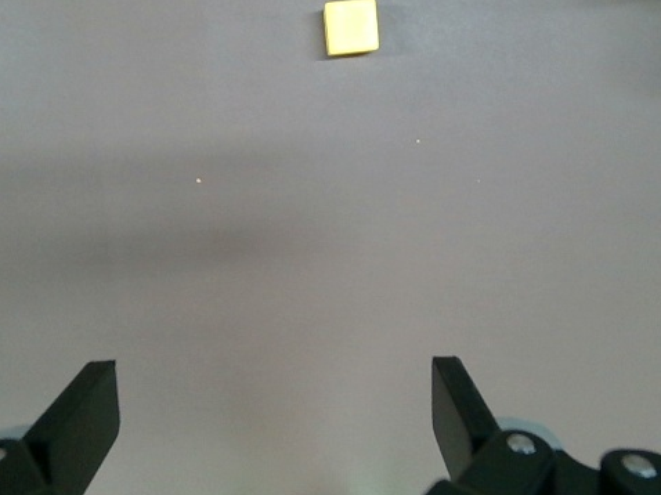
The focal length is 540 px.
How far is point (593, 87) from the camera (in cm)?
56.7
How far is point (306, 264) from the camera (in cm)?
60.6
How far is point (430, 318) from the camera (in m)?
0.61
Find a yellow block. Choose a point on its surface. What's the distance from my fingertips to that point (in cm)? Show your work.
Where the fingertips would meet: at (275, 368), depth: about 16.4 cm
Yellow block: at (351, 20), depth: about 51.7 cm
Ahead = object depth - fingertip depth = 51.7 - 16.4 = 35.3 cm
Right of the fingertips: about 5.1 cm
Down from the fingertips: about -20.8 cm
Straight-line distance = sqrt(ahead^2 + right^2 + down^2) = sqrt(35.3^2 + 5.1^2 + (-20.8)^2) = 41.3 cm
